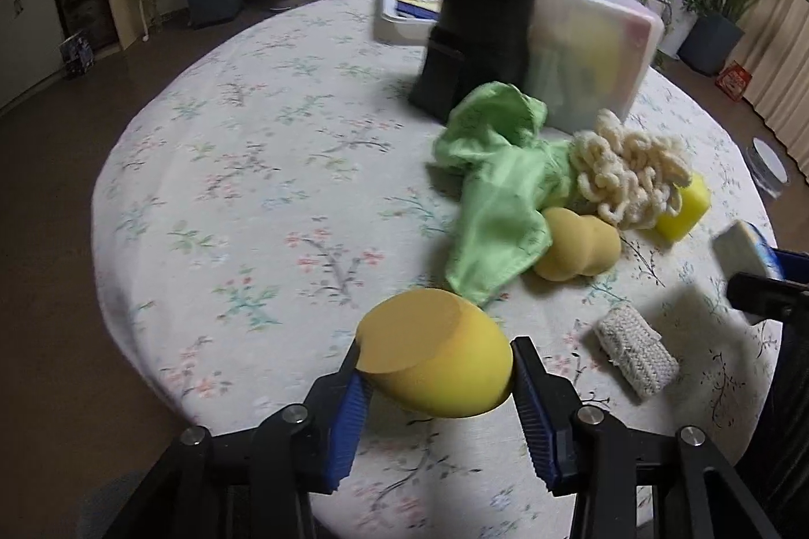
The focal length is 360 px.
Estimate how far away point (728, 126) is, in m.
1.500
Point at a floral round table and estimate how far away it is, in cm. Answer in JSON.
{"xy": [242, 163], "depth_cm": 21.4}
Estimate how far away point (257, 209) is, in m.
0.196
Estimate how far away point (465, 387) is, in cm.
9.1
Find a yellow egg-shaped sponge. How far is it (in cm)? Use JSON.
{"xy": [431, 379], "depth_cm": 8.9}
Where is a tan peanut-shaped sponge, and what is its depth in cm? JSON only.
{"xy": [580, 243], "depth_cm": 17.2}
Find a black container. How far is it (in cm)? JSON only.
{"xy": [478, 36], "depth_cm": 21.3}
